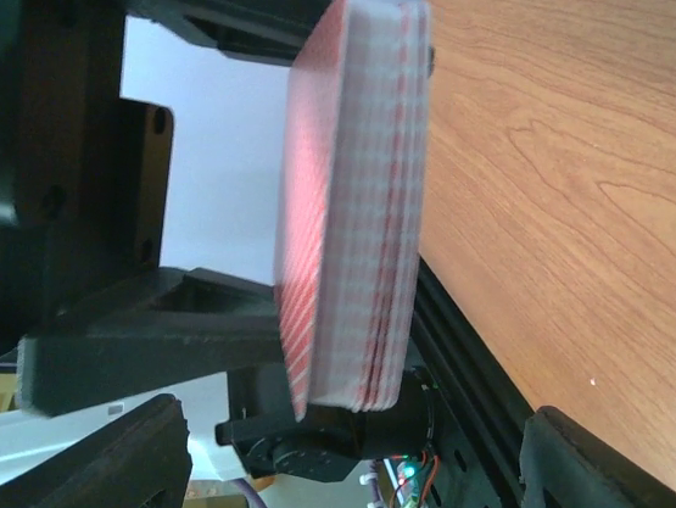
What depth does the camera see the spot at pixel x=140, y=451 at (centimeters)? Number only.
7.3
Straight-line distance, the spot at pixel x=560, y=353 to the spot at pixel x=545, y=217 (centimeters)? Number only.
7.8
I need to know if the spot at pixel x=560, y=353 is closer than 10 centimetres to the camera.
No
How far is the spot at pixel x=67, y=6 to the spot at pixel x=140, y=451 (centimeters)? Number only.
8.5
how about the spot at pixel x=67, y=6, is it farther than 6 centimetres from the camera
Yes
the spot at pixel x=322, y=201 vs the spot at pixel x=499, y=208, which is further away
spot at pixel x=499, y=208
